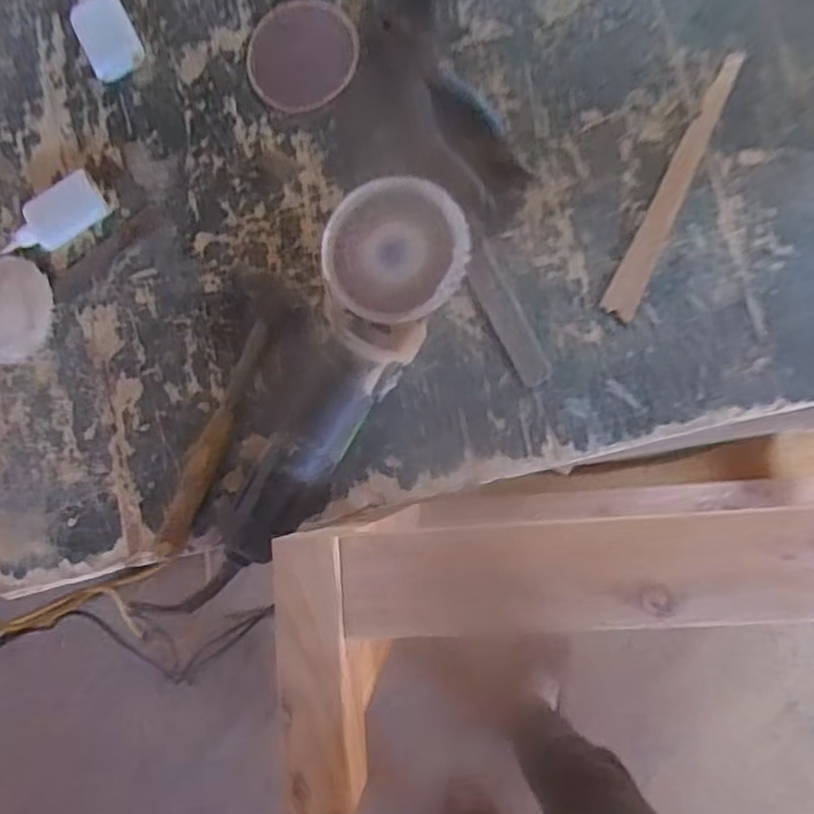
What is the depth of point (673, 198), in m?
0.518
